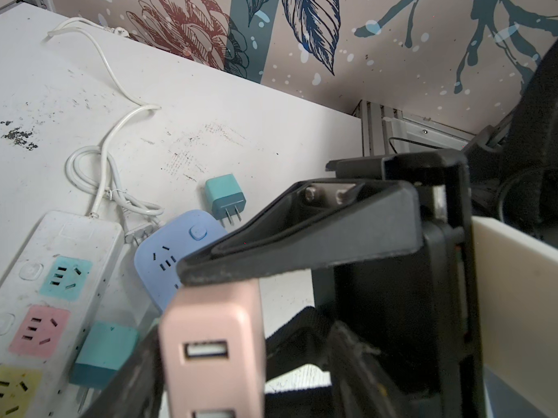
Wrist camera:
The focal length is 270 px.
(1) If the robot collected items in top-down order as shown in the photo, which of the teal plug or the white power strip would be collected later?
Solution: the white power strip
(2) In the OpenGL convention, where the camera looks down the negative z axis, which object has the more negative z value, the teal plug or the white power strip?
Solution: the teal plug
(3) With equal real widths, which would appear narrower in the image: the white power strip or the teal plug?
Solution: the teal plug
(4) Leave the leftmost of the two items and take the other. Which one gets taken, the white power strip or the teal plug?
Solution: the teal plug
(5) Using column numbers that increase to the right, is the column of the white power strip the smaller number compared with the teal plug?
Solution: yes
